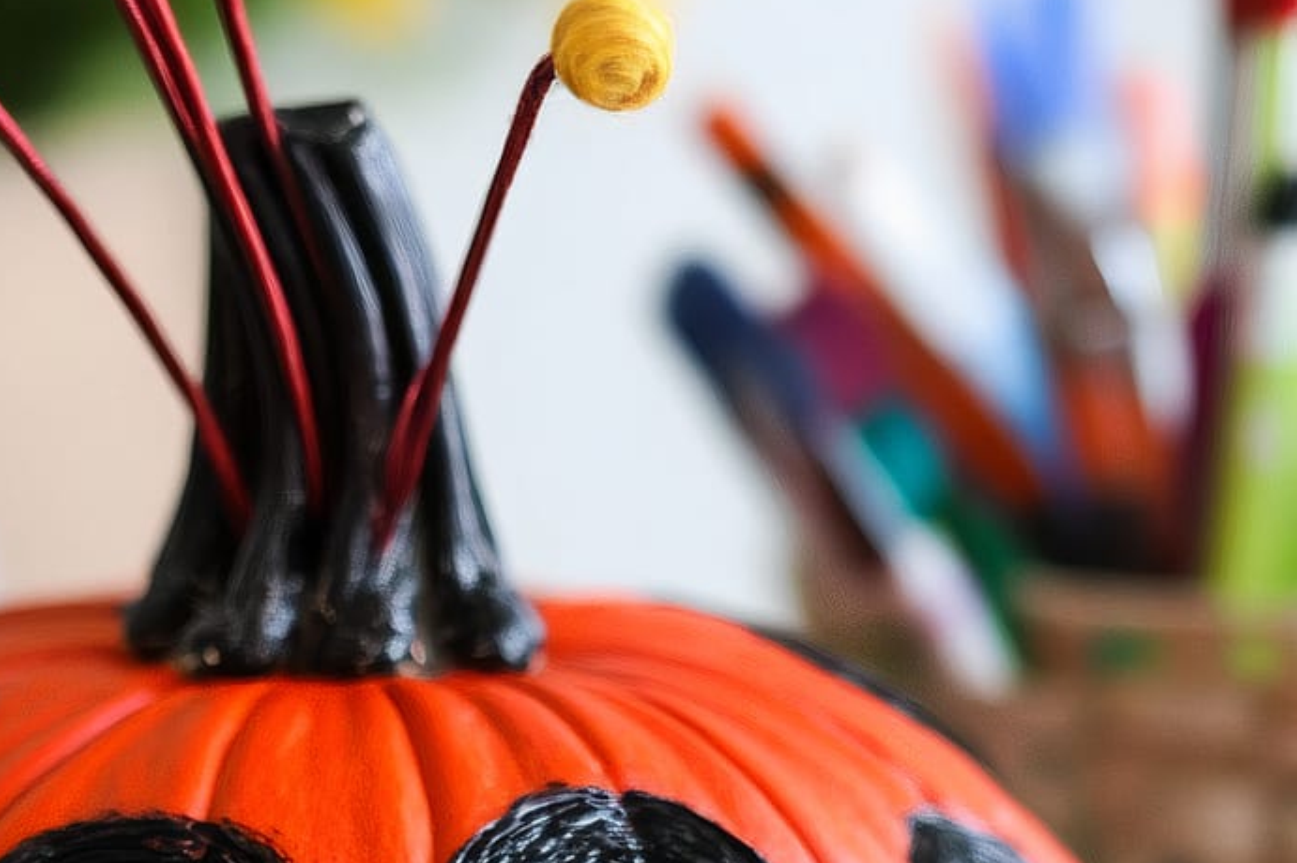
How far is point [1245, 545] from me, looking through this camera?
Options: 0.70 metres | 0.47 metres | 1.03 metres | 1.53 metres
0.70 metres
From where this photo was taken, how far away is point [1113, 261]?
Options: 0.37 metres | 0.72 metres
0.72 metres
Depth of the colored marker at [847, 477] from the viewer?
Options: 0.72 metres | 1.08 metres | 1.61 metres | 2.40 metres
0.72 metres
